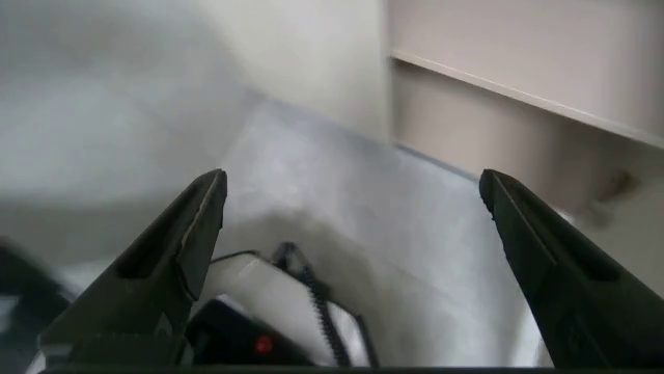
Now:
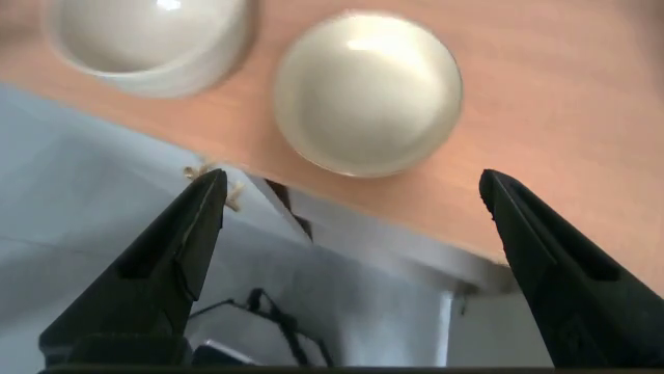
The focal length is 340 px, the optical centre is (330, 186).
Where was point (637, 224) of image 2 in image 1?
out of view
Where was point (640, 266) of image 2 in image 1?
out of view
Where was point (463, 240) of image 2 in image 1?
out of view
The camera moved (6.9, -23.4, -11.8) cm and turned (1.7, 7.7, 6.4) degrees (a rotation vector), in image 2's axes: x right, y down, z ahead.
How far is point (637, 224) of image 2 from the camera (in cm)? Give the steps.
Match in image 1: out of view, so can't triangulate
Estimated depth ≈ 23.6 cm
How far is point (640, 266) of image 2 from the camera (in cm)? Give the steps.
Match in image 1: out of view, so can't triangulate
Estimated depth ≈ 22.5 cm
